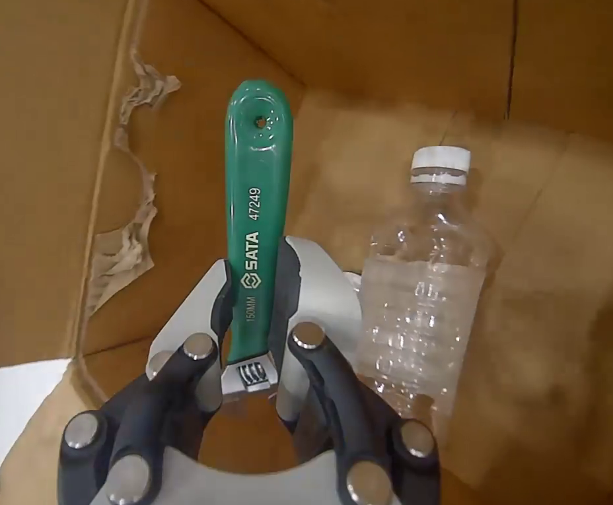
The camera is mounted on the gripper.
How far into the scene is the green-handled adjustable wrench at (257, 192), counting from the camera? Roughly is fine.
The green-handled adjustable wrench at (257, 192) is at a depth of 4 inches.
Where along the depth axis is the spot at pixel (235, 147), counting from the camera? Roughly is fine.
The spot at pixel (235, 147) is at a depth of 4 inches.
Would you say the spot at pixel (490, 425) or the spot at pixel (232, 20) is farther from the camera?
Of the spot at pixel (490, 425) and the spot at pixel (232, 20), the more remote from the camera is the spot at pixel (490, 425).
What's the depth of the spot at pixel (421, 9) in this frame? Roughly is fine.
The distance between the lens and the spot at pixel (421, 9) is 5 inches.
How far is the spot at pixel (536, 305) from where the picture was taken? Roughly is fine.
The spot at pixel (536, 305) lies at roughly 8 inches from the camera.
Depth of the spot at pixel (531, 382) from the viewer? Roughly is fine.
Relative to the camera, the spot at pixel (531, 382) sits at a depth of 8 inches.
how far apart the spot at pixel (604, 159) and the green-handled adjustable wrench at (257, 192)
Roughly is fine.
The distance separating the spot at pixel (604, 159) and the green-handled adjustable wrench at (257, 192) is roughly 7 inches.
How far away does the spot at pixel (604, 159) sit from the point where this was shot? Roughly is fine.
Along the camera's viewing axis, the spot at pixel (604, 159) is 7 inches out.
